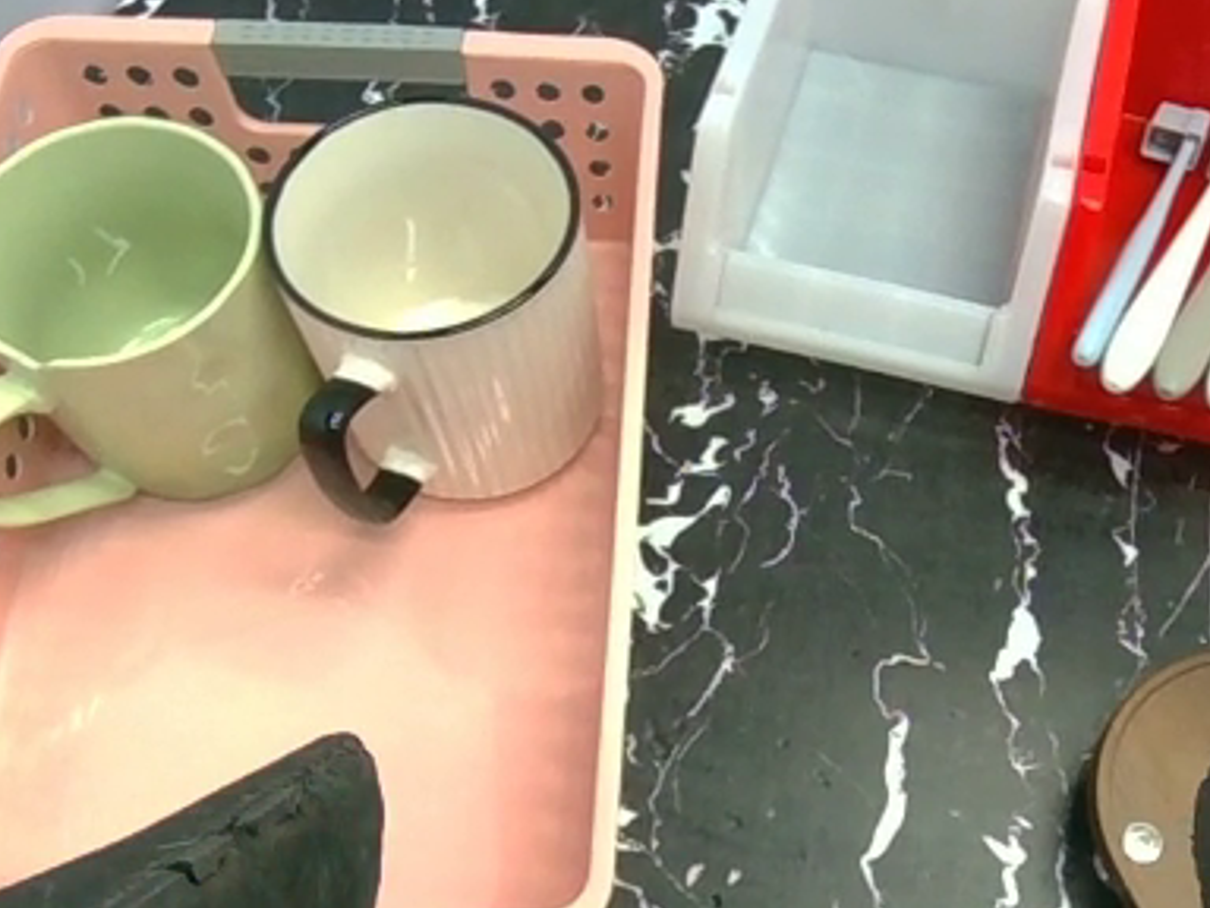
Q: For a two-finger grasp, how wide is the white mug at pixel (426, 253)? A rough figure will do.
A: around 3 inches
Q: Determine whether the white mug at pixel (426, 253) or the white bin is closer to the camera.
A: the white mug
Q: What is the true 3D distance from the white mug at pixel (426, 253) to the green mug at pixel (102, 253)? A rough figure will do.
A: around 4 inches
